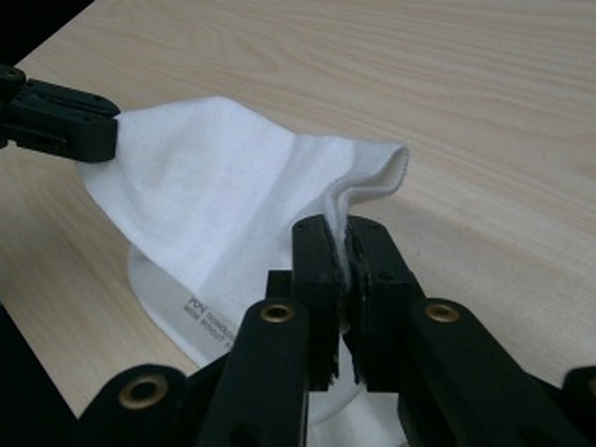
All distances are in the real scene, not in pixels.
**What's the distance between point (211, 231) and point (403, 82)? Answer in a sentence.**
The vector from point (211, 231) to point (403, 82) has a length of 0.165 meters.

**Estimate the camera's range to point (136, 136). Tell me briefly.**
Point (136, 136) lies at roughly 0.179 meters from the camera.

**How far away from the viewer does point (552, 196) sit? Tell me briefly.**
Measured from the camera, point (552, 196) is 0.191 meters away.

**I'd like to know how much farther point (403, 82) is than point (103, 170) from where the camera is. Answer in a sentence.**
Measured from the camera, point (403, 82) sits behind point (103, 170) by 0.072 meters.

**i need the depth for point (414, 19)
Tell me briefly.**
The camera depth at point (414, 19) is 0.283 meters.

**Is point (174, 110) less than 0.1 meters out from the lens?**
no

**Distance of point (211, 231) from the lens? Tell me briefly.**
The depth of point (211, 231) is 0.163 meters.

